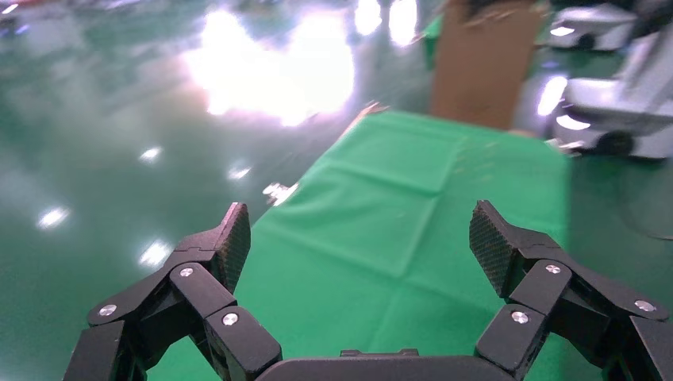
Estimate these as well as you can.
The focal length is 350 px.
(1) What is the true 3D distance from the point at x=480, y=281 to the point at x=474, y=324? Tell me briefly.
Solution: As the crow flies, the point at x=480, y=281 to the point at x=474, y=324 is 0.090 m.
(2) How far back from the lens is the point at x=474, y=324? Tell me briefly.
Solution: Seen from the camera, the point at x=474, y=324 lies at a depth of 0.559 m.
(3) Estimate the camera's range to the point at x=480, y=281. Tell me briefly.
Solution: Seen from the camera, the point at x=480, y=281 lies at a depth of 0.622 m.
